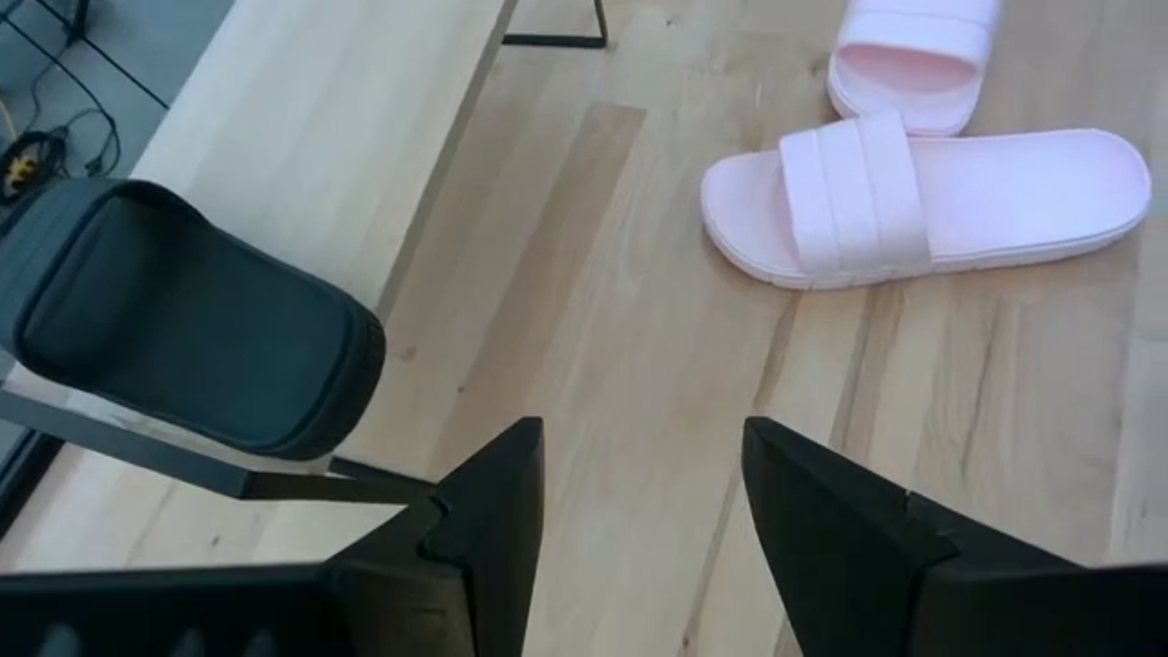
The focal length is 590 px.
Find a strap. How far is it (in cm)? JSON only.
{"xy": [849, 170], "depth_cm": 34.8}
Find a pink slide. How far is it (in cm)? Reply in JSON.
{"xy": [865, 207], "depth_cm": 34.1}
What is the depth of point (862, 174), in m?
0.344
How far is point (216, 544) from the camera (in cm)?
40.1
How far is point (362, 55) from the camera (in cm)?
33.7
